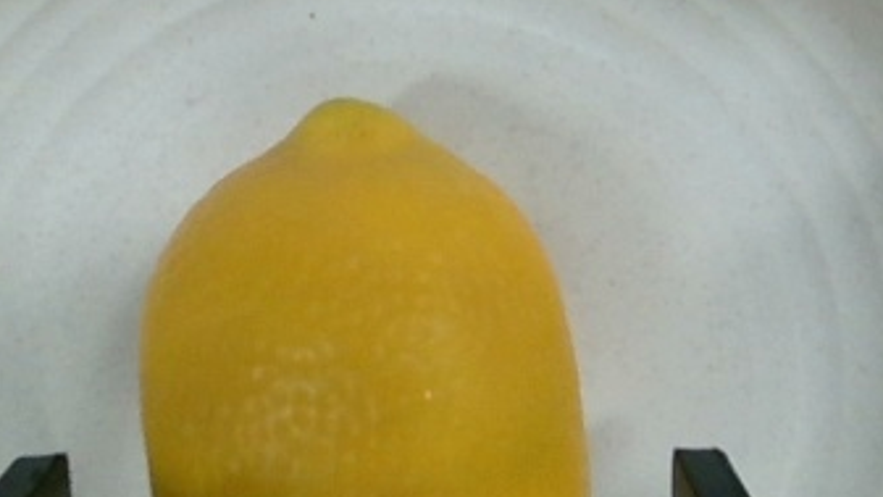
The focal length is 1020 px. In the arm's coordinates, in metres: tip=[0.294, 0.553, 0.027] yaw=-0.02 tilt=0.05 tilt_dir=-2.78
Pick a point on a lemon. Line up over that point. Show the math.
Lemon: pixel (366, 429)
Going straight down, the gripper lands at: (373, 469)
Offset right in the image ≈ 0.004 m
Offset up in the image ≈ 0.024 m
Image right, in the arm's axes = (cos(yaw), sin(yaw)) = (cos(-0.02), sin(-0.02)) = (1.000, -0.020)
Image up, in the arm's axes = (-sin(yaw), cos(yaw)) = (0.020, 1.000)
Move = offset right · image right + offset up · image up = 0.004 · (1.000, -0.020) + 0.024 · (0.020, 1.000) = (0.004, 0.024) m
New position = tip + move = (0.294, 0.553) + (0.004, 0.024) = (0.298, 0.577) m
Length of the move = √(0.004² + 0.024²) = 0.024 m
Lined up already (within 0.02 m)? 0.024 ≥ 0.02, so no
